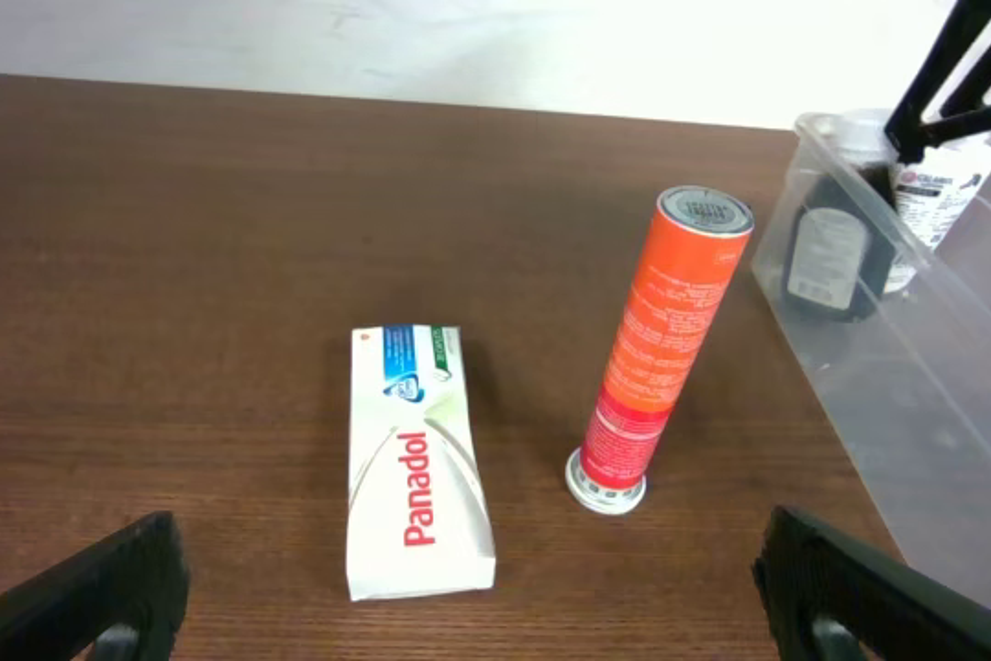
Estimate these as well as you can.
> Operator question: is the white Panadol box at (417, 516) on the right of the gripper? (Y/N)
N
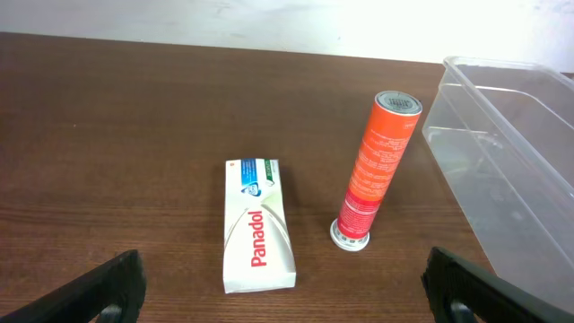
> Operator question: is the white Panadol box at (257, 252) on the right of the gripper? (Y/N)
N
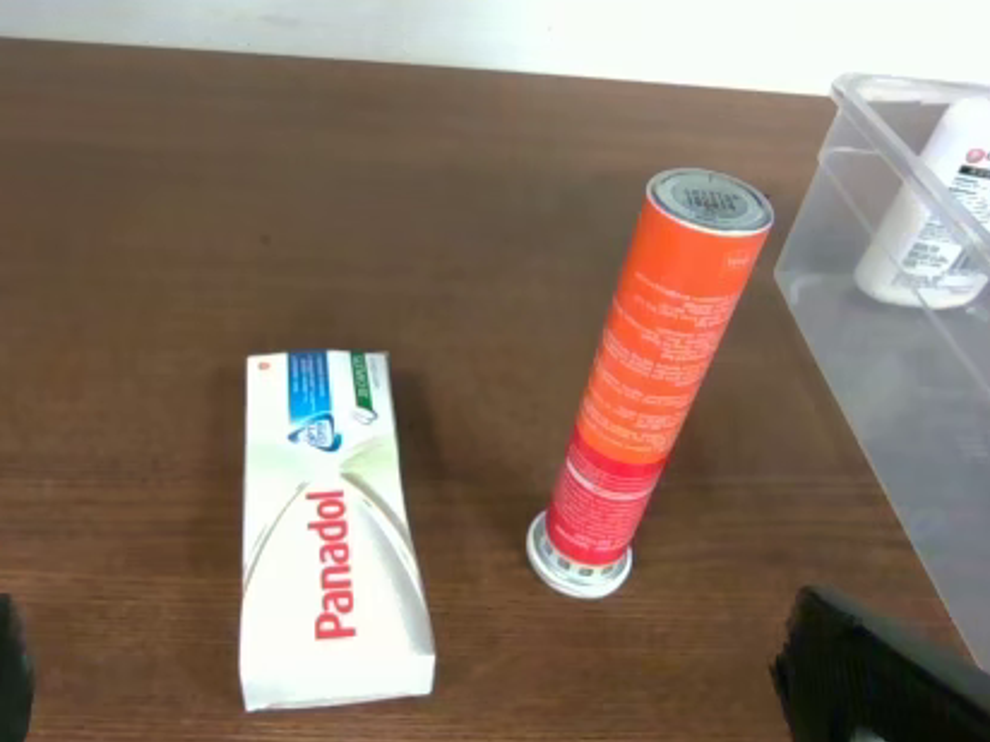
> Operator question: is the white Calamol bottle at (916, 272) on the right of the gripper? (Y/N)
Y
